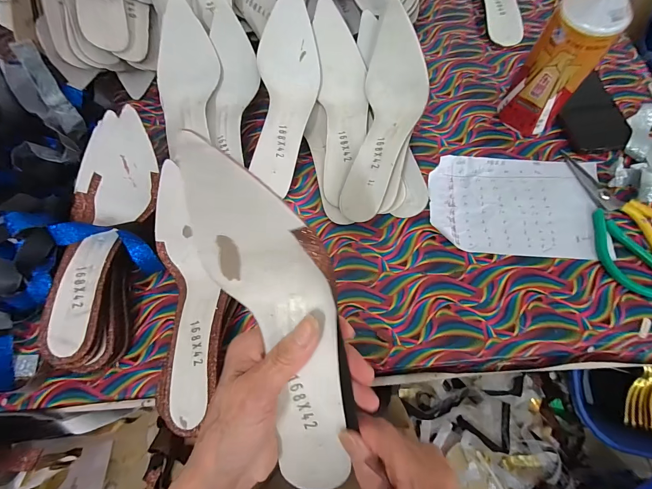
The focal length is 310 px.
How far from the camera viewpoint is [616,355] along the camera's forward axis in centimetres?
38.0

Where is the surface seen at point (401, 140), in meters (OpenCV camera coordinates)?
(0.089, -0.121, 0.357)

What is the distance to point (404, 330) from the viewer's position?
13.29 inches

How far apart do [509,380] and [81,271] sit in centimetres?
99.9

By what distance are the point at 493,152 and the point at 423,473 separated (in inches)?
14.66

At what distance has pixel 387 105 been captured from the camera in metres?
0.392

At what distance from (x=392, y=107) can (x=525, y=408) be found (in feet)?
3.085

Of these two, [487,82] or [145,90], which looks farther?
[145,90]

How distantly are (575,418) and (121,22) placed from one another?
1331 millimetres

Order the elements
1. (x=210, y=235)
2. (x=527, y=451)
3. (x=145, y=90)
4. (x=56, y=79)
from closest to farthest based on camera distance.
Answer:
(x=210, y=235), (x=56, y=79), (x=145, y=90), (x=527, y=451)

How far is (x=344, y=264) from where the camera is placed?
0.367 metres

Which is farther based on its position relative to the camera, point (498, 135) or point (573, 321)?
point (498, 135)

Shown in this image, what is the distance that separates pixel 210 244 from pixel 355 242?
206mm

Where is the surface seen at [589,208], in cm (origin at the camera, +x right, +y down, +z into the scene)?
(32.1, -4.5, 36.8)

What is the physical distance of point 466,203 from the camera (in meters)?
0.381

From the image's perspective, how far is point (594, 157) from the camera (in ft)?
1.297

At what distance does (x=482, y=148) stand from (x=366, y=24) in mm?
221

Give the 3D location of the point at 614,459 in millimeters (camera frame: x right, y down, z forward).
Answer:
(831, 618, 888)

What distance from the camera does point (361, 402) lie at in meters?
0.212

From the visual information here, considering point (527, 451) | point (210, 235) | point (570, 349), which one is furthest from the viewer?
point (527, 451)

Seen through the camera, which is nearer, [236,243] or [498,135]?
[236,243]

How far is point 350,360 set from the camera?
217mm

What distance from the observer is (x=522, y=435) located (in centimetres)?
86.6
